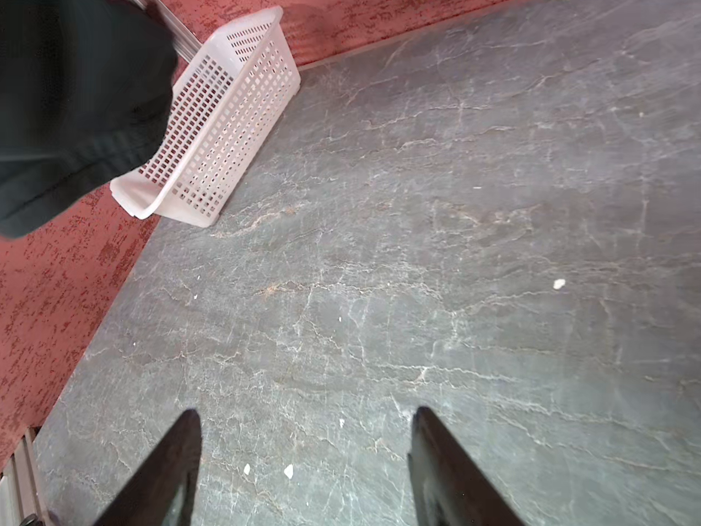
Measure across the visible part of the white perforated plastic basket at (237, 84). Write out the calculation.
True size ≈ 30.1 cm
Edge pixels: (156, 212), (279, 22)
Size in the image = √((279 - 156)² + (212 - 22)²) = 226 px
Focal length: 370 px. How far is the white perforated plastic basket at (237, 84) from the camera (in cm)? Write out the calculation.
Distance from the camera = focal length × true size / size in the image = 370 × 30.1 / 226 = 49.3 cm
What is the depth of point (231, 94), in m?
0.51
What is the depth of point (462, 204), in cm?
31.9
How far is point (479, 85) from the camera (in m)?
0.37
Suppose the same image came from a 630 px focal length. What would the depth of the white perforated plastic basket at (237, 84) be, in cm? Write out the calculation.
Distance from the camera = focal length × true size / size in the image = 630 × 30.1 / 226 = 83.9 cm
